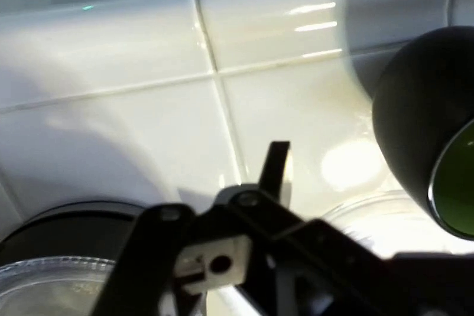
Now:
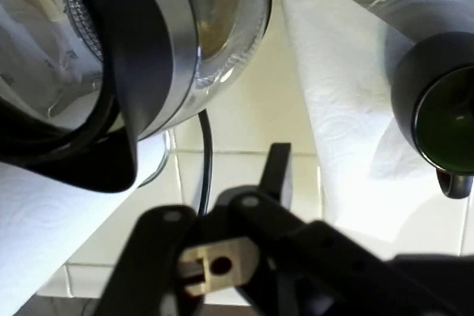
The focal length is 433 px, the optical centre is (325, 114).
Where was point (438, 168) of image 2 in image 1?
out of view
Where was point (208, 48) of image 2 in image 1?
out of view
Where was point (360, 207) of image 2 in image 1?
out of view
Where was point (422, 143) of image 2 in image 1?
out of view
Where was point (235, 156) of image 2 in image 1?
out of view
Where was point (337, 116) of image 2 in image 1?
out of view
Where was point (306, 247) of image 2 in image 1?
on the gripper
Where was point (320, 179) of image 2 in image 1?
out of view
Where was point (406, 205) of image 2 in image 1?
out of view
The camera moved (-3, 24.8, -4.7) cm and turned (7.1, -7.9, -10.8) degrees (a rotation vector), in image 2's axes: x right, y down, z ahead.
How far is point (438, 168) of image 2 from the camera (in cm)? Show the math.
Match in image 1: out of view, so can't triangulate
Estimated depth ≈ 32.9 cm
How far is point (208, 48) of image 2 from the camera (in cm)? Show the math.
Match in image 1: out of view, so can't triangulate
Estimated depth ≈ 34.4 cm
